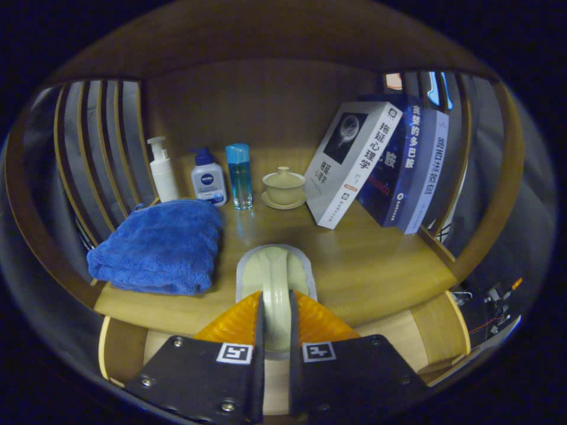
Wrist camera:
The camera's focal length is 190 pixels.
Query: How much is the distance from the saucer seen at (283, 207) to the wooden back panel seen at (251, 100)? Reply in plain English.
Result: I get 260 mm.
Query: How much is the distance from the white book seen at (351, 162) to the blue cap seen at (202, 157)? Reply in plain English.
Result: I get 255 mm.
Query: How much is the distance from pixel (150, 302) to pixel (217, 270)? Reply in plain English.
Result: I get 107 mm.
